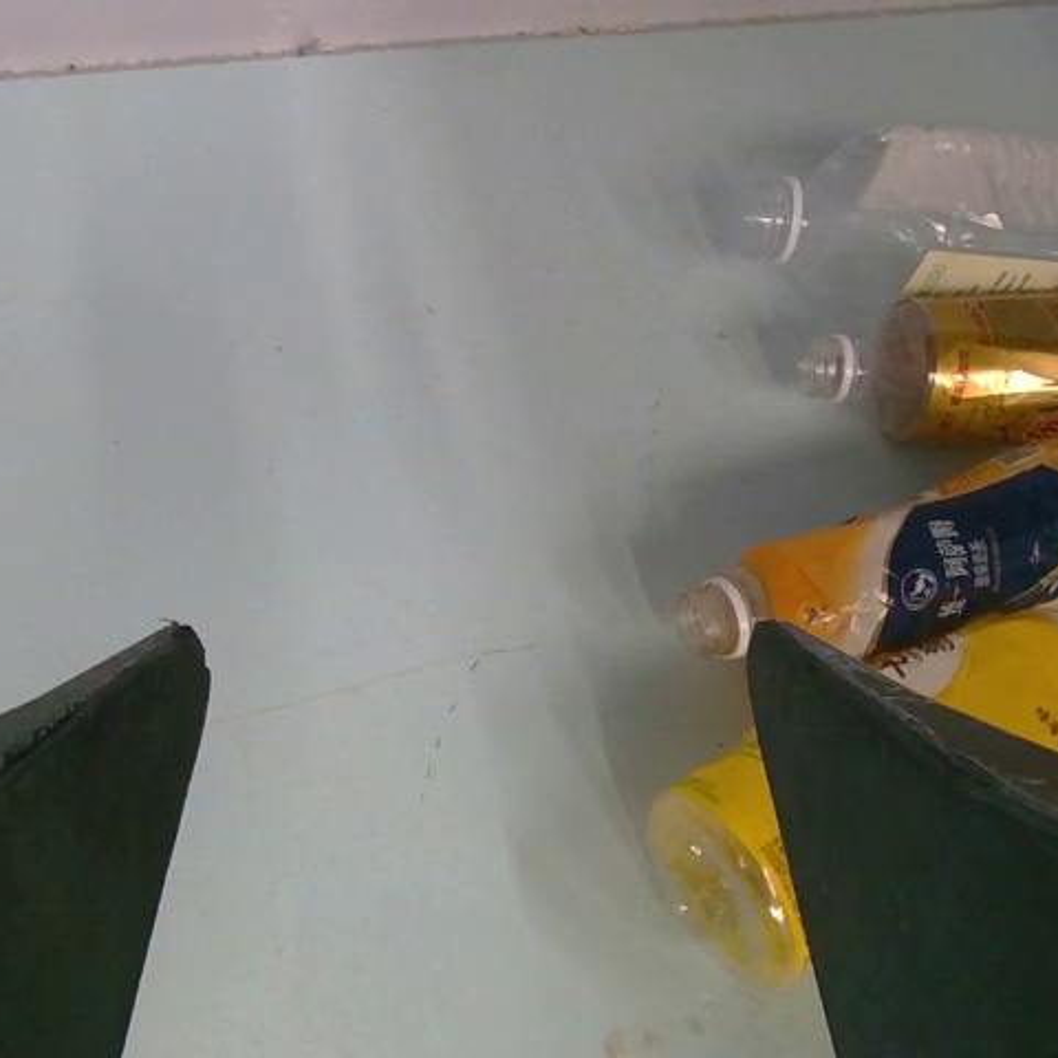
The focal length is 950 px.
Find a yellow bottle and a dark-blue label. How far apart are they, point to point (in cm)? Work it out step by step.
Yellow bottle: pixel (1056, 527), depth ~ 35.9 cm
Dark-blue label: pixel (999, 545), depth ~ 35.3 cm
Difference in the image plane ~ 2.6 cm
Depth difference = 35.9 - 35.3 = 0.6 cm
Distance = sqrt(difference in the image plane**2 + depth difference**2) = sqrt(2.6**2 + 0.6**2) = 2.7 cm
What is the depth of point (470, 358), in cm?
45.3
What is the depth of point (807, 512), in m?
0.420
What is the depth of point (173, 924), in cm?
32.2
